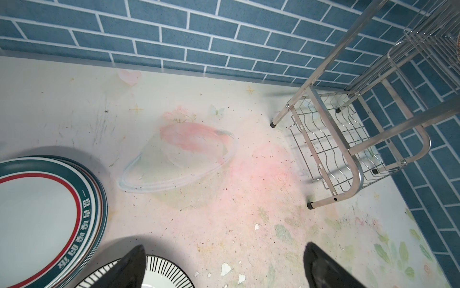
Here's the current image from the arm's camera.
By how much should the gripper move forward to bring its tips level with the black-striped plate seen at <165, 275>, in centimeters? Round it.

9 cm along the approach axis.

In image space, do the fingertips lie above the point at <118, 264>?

Yes.

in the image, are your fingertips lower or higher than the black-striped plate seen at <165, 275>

In the image, the fingertips appear higher than the black-striped plate seen at <165, 275>.

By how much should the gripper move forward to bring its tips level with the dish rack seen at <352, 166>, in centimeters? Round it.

19 cm along the approach axis.

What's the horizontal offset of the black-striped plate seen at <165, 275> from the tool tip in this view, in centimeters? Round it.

9 cm left to line up with the black-striped plate seen at <165, 275>.

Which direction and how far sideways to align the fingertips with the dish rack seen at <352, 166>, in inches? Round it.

It comes to 9 in right.

